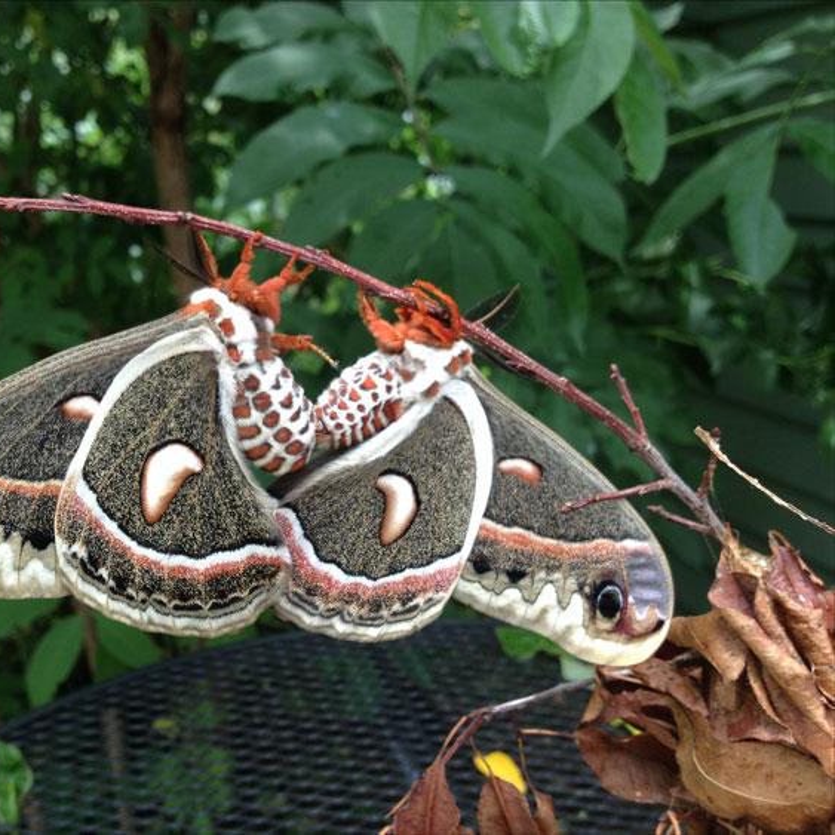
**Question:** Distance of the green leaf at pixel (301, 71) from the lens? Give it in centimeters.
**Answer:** ~47.8 centimetres

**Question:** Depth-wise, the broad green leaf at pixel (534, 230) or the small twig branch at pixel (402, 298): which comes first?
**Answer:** The small twig branch

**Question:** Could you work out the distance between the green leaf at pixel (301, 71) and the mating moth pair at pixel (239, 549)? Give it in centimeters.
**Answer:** ~24.5 centimetres

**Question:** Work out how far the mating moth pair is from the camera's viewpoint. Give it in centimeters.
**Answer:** ~27.3 centimetres

